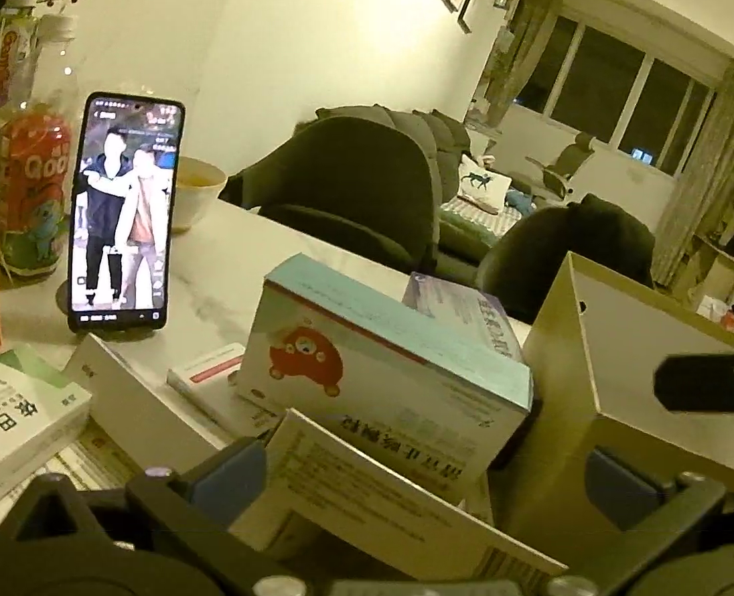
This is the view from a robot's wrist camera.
Q: which one is more distant point x=451, y=106 or point x=355, y=336
Answer in a sentence.
A: Point x=451, y=106 is the farther one.
Q: From the camera's viewpoint, is point x=431, y=437 closer in than point x=697, y=297? Write 1 for yes and 0 for no.
A: 1
Q: Where along the depth axis is point x=601, y=566, counting from the camera, in centimetres? No need to be exact. Answer in a sentence.
A: It's about 6 cm away.
Q: Which has the larger depth value, point x=189, y=382 or point x=465, y=61? Answer in a sentence.
A: Point x=465, y=61 is the farther one.
Q: How far does point x=697, y=297 sit from point x=451, y=106, in centimetres? No need to be exact. Tell me briefly.
A: 262 cm or so.
